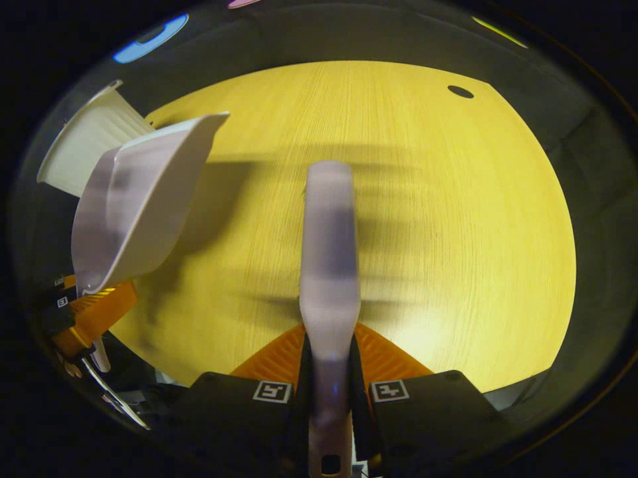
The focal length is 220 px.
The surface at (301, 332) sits five inches from the camera.
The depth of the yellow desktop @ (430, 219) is six inches.
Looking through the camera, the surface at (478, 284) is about six inches away.
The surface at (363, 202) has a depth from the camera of seven inches.
